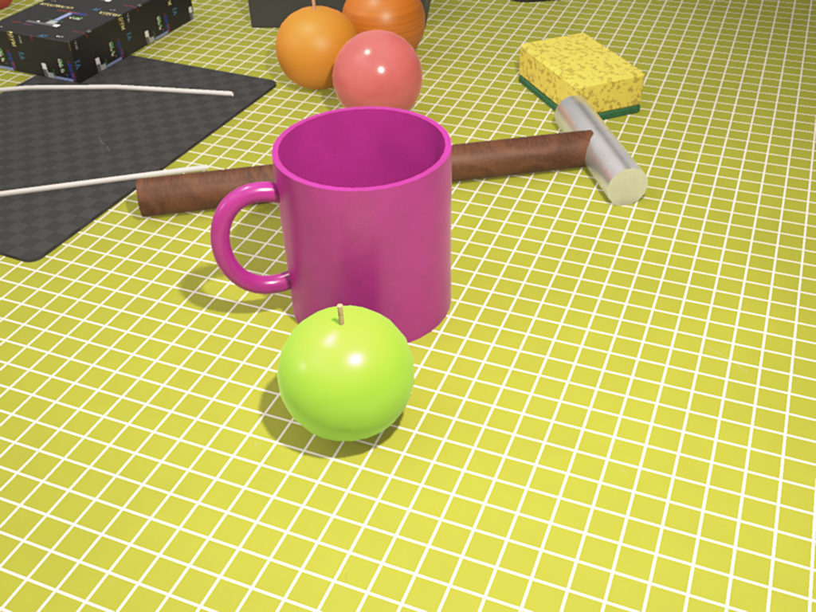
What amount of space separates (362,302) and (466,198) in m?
0.164

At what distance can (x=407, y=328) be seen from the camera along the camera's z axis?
0.457m

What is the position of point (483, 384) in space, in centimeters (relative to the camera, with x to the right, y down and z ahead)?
(3.7, 3.9, 43.6)

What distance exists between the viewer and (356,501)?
1.249ft

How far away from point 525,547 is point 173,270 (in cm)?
27.4

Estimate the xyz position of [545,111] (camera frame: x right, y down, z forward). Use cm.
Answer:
(10.5, -14.8, 67.4)

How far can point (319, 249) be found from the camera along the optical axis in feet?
1.402

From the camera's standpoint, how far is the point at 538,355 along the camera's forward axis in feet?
1.484

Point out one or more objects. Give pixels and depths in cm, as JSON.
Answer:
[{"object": "ball", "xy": [378, 72], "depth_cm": 62.0}, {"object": "mug", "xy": [356, 227], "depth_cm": 41.3}]

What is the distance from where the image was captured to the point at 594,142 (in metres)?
0.582

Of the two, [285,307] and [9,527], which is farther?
[285,307]

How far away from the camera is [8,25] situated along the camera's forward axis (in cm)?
74.8

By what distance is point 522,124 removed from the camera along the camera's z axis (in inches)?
25.93

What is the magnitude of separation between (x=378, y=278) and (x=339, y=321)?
0.180 ft

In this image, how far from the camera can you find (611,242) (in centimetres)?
53.2

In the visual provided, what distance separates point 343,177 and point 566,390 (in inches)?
6.72

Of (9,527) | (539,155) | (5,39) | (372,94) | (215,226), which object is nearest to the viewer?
(9,527)

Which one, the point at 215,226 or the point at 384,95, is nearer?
the point at 215,226
